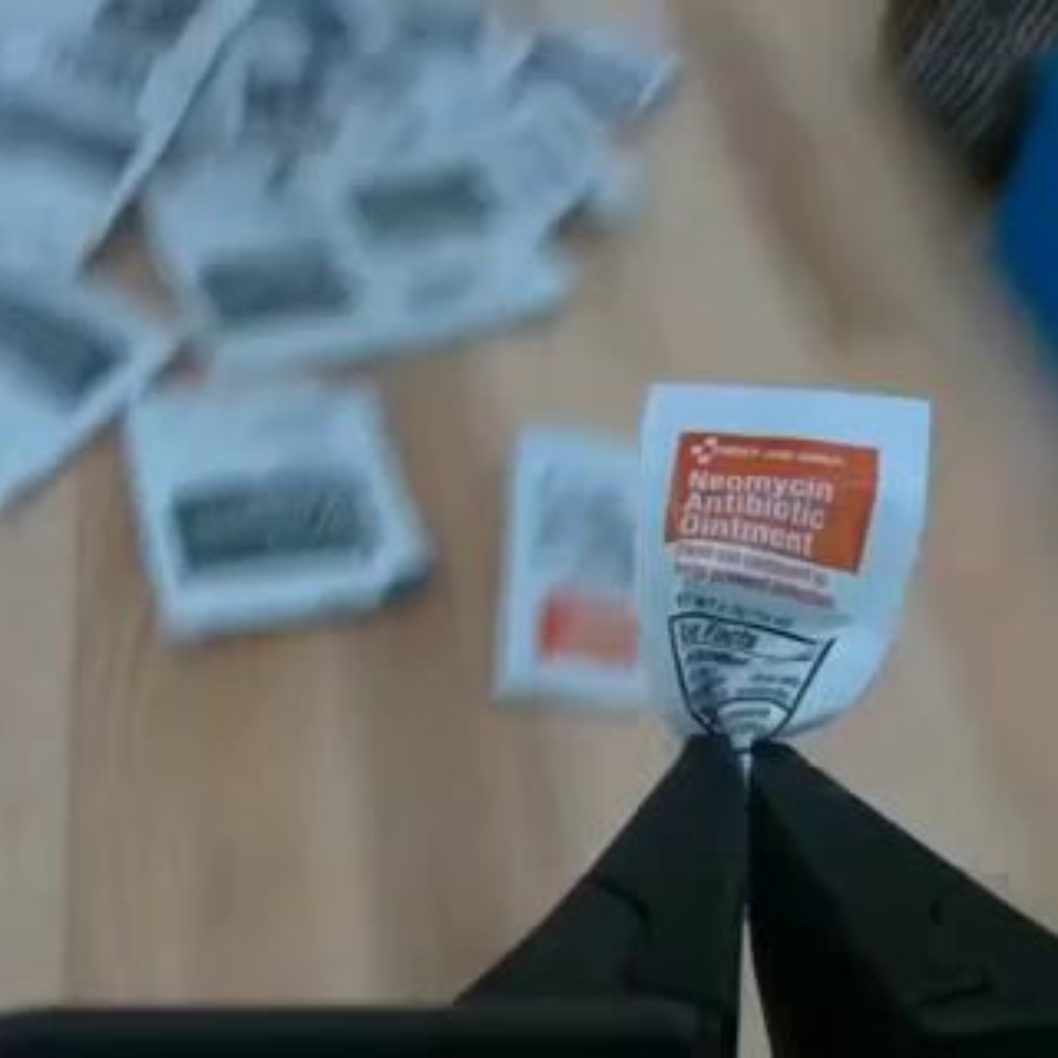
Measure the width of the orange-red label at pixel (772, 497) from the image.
Around 1.2 cm across.

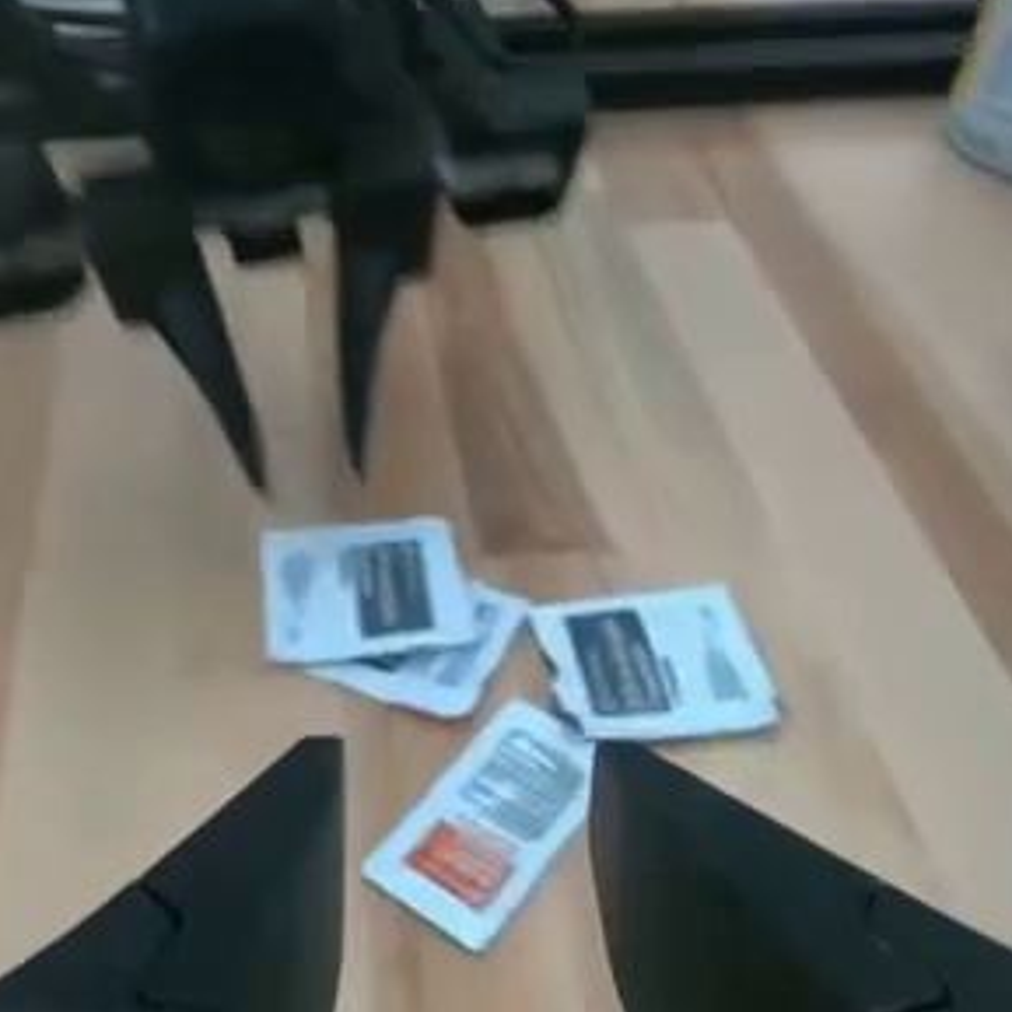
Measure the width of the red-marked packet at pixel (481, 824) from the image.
Around 3.4 cm across.

